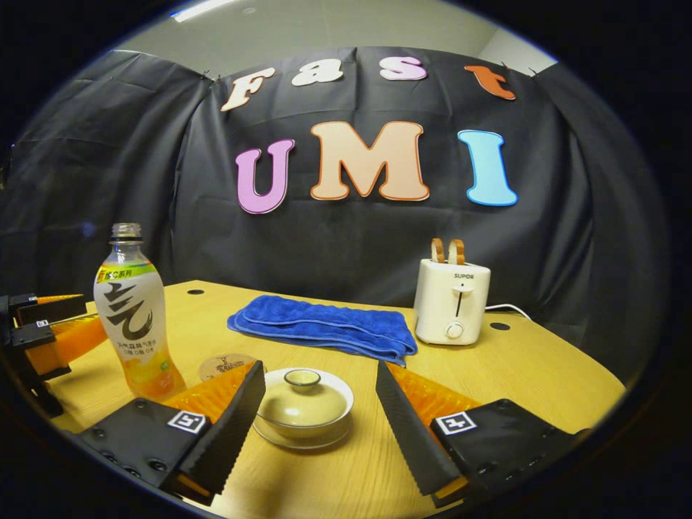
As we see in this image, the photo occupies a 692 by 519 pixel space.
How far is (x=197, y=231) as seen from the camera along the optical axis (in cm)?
82.9

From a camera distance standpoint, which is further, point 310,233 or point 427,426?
point 310,233

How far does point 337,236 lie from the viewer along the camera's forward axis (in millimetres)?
722

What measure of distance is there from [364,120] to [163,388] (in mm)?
932

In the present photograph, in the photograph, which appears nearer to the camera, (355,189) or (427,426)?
(427,426)

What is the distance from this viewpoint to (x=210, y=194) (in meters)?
0.815

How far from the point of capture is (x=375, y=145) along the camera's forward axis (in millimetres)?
681

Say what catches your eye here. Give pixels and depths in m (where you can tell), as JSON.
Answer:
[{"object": "desk", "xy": [513, 374]}, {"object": "teacup", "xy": [303, 407], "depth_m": 0.131}, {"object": "white toaster", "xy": [451, 301], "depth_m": 0.368}, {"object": "bottle", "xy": [135, 316], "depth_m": 0.107}, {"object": "round coaster", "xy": [223, 366], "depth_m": 0.247}, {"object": "folded blue cloth", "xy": [326, 325], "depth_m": 0.386}]

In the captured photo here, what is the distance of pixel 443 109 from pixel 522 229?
555 millimetres

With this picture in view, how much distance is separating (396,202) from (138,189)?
1098 mm

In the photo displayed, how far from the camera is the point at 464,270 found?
1.190ft

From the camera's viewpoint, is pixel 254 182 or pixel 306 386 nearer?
pixel 306 386

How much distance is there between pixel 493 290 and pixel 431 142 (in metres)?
0.568

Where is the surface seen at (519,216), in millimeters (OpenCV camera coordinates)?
(525, -149, 537)

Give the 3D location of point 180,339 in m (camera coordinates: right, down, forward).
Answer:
(-0.287, 0.158, 0.304)

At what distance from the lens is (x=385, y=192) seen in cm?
68.2

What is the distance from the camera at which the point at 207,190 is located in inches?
32.17

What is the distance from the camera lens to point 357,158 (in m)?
0.693
